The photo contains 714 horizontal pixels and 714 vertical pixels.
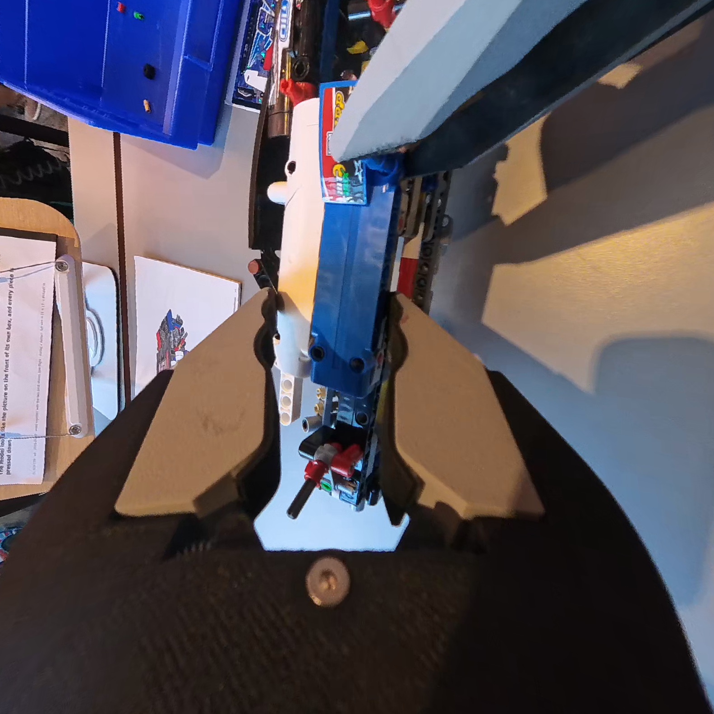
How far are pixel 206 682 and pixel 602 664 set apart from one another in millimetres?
46

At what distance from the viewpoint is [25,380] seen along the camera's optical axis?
0.39 metres

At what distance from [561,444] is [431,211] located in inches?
4.61

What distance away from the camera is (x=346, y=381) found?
5.16 inches

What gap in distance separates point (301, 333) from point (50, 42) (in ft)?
1.75

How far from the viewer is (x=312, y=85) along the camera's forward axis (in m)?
0.12

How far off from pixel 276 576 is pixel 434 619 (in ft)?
0.07

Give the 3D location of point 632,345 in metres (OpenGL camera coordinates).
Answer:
(0.125, 0.007, -0.177)

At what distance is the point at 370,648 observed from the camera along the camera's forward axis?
4.7cm

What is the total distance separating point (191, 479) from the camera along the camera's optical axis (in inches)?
2.64

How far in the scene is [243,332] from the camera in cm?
10.4

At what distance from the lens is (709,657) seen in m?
0.18

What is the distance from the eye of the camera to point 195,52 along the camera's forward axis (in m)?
0.25

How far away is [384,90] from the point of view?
74mm

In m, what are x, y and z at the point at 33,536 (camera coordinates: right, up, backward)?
(-0.053, -0.029, -0.057)

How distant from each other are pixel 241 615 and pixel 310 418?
0.12m

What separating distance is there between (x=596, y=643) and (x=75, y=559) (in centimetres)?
7.3

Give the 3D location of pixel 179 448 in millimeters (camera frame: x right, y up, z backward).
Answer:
(-36, -18, -72)
